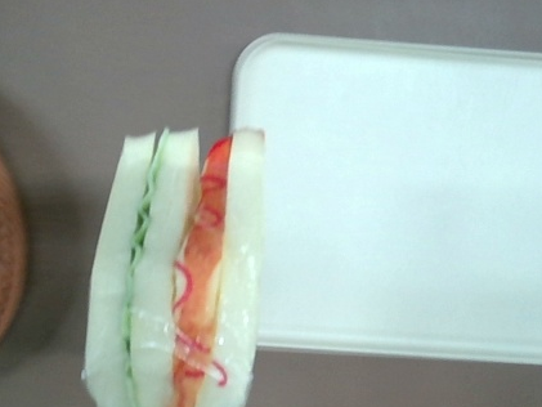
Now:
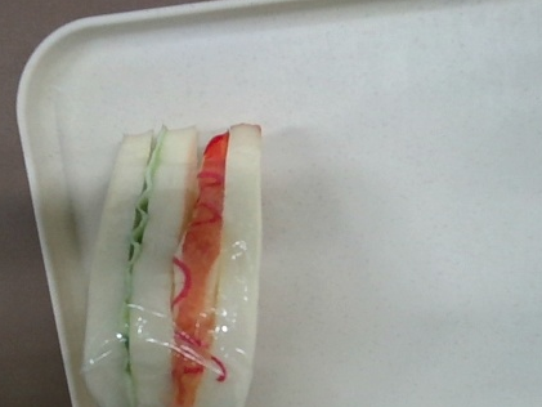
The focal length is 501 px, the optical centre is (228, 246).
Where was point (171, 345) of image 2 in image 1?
moved
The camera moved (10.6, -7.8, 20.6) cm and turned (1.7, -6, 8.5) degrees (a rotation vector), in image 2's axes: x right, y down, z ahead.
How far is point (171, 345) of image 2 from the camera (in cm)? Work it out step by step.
In image 1: it moved, so can't triangulate
Depth by eye ≈ 11.4 cm
